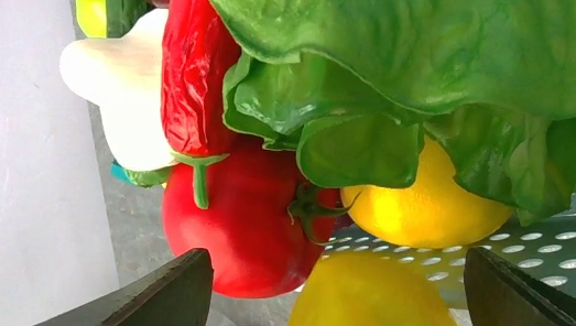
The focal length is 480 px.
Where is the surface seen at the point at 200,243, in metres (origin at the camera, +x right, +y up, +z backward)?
(-0.033, -0.032, -0.187)

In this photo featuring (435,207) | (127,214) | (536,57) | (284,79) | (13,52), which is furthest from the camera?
(13,52)

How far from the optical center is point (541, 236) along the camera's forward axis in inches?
7.08

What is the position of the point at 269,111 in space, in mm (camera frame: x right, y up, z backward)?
(-4, 13, -123)

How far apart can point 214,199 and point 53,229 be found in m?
0.71

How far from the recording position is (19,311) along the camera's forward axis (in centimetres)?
77.9

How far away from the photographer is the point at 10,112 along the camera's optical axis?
2.445ft

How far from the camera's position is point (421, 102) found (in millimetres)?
88

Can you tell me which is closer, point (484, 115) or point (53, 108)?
point (484, 115)

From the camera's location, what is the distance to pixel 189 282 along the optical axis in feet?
0.42

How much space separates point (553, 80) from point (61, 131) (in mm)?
807

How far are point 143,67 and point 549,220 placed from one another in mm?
178

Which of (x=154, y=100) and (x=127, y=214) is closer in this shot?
(x=154, y=100)

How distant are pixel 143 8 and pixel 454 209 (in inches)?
6.27

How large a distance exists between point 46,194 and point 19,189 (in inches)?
1.47

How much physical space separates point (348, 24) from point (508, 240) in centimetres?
14.1

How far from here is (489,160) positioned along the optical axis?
0.13 metres

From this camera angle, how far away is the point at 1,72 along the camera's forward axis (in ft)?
2.41

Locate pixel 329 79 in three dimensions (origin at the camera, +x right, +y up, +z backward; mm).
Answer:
(10, 19, -109)

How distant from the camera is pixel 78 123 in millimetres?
800

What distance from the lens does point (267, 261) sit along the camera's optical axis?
18.6cm

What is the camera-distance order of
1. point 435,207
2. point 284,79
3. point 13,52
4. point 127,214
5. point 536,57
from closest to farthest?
point 536,57 → point 284,79 → point 435,207 → point 127,214 → point 13,52

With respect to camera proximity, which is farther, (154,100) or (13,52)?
(13,52)
